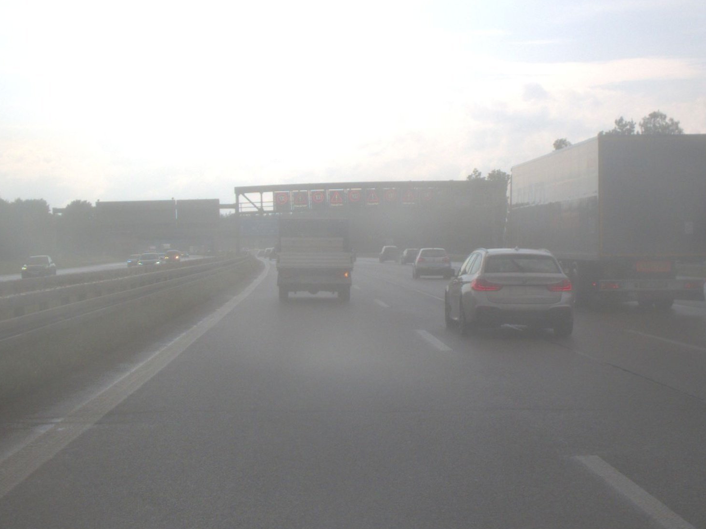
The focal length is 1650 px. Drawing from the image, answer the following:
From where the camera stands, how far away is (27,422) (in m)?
13.4

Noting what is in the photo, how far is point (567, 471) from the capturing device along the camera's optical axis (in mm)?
10486

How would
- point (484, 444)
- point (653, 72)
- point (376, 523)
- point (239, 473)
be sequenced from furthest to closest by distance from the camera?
point (653, 72) > point (484, 444) > point (239, 473) > point (376, 523)

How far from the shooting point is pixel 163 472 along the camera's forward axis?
34.6 feet

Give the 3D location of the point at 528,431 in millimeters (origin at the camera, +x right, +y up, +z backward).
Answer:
(1355, -1277, -12736)

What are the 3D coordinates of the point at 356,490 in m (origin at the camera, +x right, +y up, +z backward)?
(0.02, -1.31, -9.60)

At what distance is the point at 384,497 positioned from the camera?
929 cm

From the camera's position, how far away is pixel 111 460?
11.3 m

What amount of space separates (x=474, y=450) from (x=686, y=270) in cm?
2565

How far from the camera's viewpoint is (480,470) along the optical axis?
10.4m

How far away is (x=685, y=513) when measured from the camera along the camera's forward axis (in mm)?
8874

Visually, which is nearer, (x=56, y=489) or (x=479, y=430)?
(x=56, y=489)

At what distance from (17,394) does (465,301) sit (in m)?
11.3

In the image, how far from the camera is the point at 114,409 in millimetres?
14241

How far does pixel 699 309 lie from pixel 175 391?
2214 centimetres

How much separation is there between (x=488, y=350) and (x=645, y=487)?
50.8ft

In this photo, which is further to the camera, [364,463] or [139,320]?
[139,320]

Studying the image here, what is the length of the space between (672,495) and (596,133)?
27124mm

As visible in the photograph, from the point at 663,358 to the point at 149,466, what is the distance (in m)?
26.8

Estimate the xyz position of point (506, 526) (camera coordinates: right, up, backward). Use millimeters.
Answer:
(789, -1338, -8483)

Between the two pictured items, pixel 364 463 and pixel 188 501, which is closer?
pixel 188 501

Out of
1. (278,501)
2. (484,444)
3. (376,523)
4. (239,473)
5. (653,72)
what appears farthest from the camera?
(653,72)

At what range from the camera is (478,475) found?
412 inches
